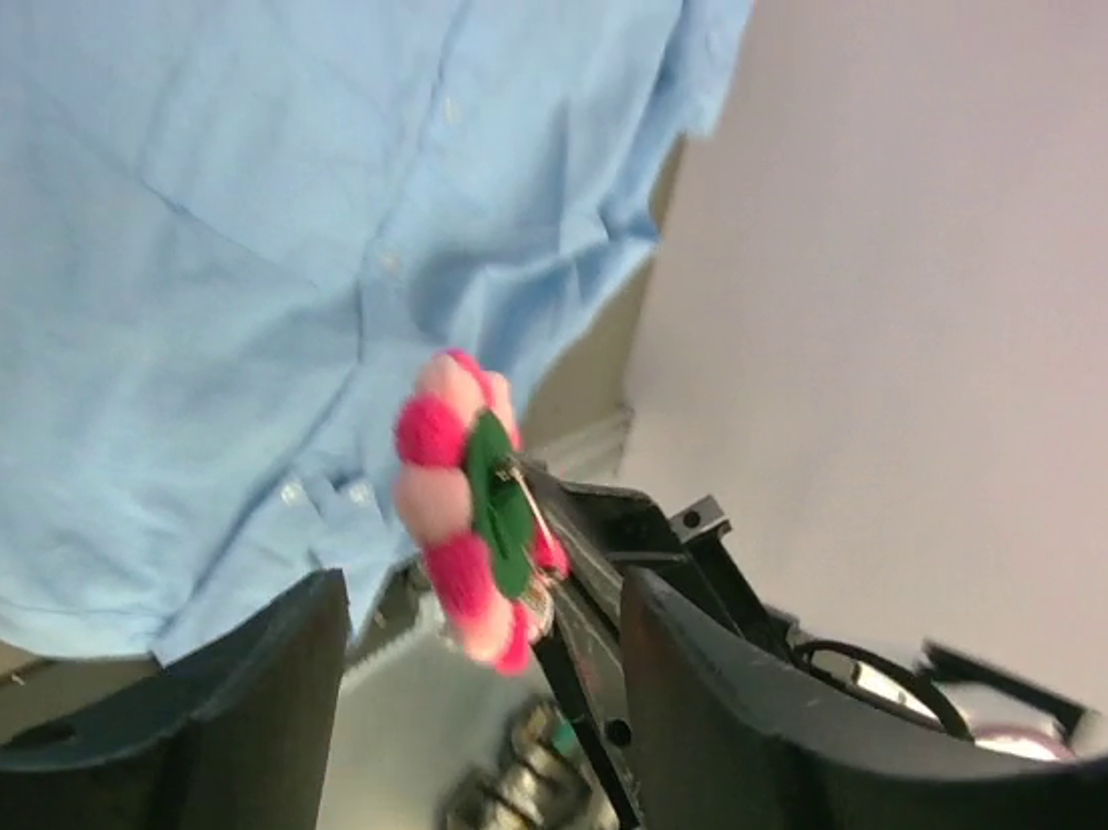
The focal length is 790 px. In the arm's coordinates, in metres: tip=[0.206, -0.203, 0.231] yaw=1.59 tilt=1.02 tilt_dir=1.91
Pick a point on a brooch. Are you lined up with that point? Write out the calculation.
Brooch: pixel (476, 514)
Where the gripper would land if it went straight down: (467, 581)
Error right in the picture ~ 0.012 m
Error up in the picture ~ 0.006 m
Picture right, in the arm's axes = (cos(yaw), sin(yaw)) = (cos(1.59), sin(1.59)) = (-0.019, 1.000)
Picture up, in the arm's axes = (-sin(yaw), cos(yaw)) = (-1.000, -0.019)
Move = error right * picture right + error up * picture up = 0.012 * (-0.019, 1.000) + 0.006 * (-1.000, -0.019) = (-0.006, 0.012) m
Target = tip + move = (0.206, -0.203) + (-0.006, 0.012) = (0.200, -0.191) m
Length of the move = sqrt((-0.006)**2 + 0.012**2) = 0.013 m
Lined up (within 0.02 m)? 0.013 < 0.02, so yes
